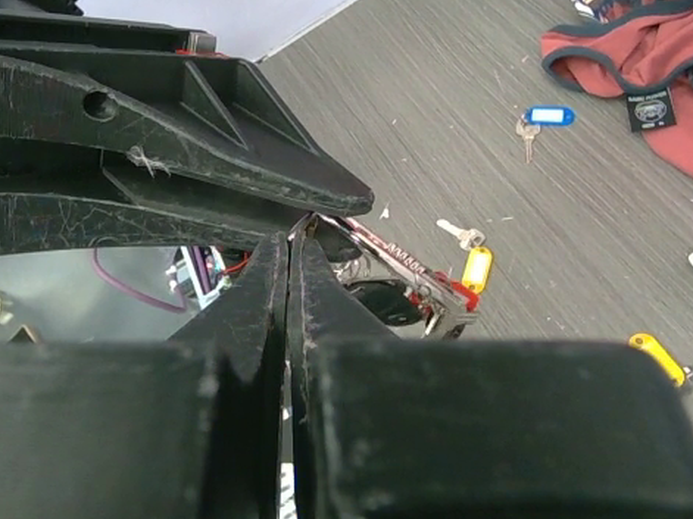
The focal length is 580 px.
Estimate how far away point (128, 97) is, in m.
0.16
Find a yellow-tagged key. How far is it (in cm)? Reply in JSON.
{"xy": [477, 268], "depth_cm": 56.6}
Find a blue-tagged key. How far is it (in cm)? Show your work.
Position in the image: (539, 113)
Endpoints: (526, 116), (574, 116)
Size in pixels = 574 - 526 = 48 px
Actual size ≈ 4.9 cm
Distance from the camera = focal length * actual size / size in pixels = 580 * 4.9 / 48 = 59.2 cm
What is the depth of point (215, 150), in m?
0.16
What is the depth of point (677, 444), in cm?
3.1
